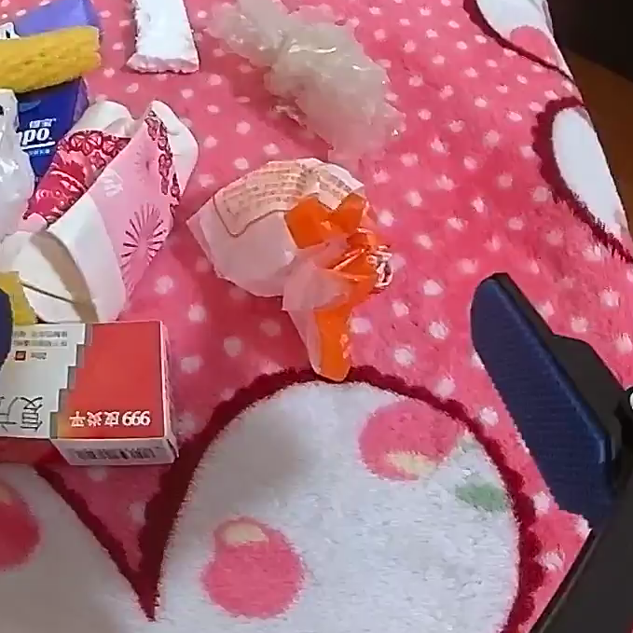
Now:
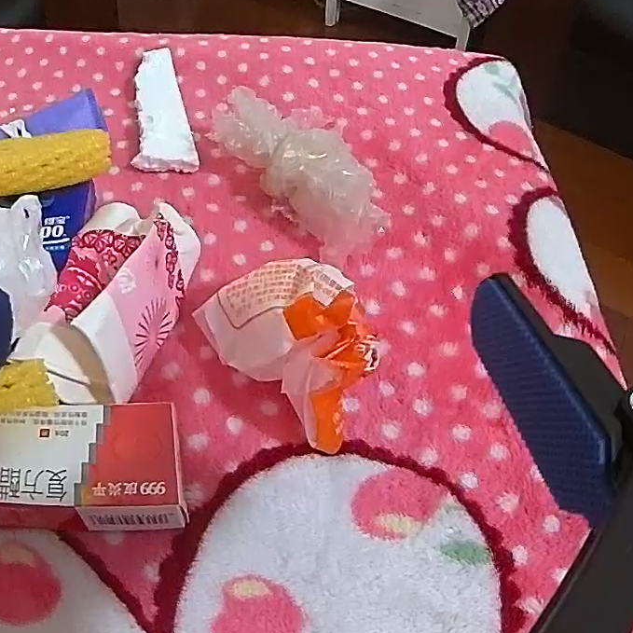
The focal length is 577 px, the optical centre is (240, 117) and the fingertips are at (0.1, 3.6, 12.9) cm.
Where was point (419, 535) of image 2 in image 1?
[432, 476]
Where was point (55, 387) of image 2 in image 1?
[32, 303]
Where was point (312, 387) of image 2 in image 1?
[316, 304]
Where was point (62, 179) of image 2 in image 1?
[48, 77]
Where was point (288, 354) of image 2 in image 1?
[290, 265]
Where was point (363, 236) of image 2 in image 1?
[375, 139]
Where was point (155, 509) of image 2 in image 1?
[139, 442]
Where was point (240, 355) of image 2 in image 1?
[238, 267]
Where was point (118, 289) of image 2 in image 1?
[103, 192]
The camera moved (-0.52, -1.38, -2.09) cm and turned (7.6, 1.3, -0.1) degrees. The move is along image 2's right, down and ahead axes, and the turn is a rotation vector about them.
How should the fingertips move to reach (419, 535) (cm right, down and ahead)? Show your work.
In image 1: (432, 476)
Lens distortion: too large to triangulate
Estimated depth: about 15.4 cm
Right of the camera: about 6.2 cm
Down from the camera: about 14.5 cm
Offset = (right, down, depth) - fingertips = (6.2, 14.5, 15.4) - (0.1, 3.6, 12.9) = (6.1, 10.9, 2.5) cm
Is that point where the fingertips would close? no
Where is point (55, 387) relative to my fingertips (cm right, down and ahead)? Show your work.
In image 1: (32, 303)
Lens distortion: too large to triangulate
Estimated depth: about 17.7 cm
Right of the camera: about -6.4 cm
Down from the camera: about 9.4 cm
Offset = (right, down, depth) - fingertips = (-6.4, 9.4, 17.7) - (0.1, 3.6, 12.9) = (-6.5, 5.8, 4.8) cm
Is that point where the fingertips would close? no
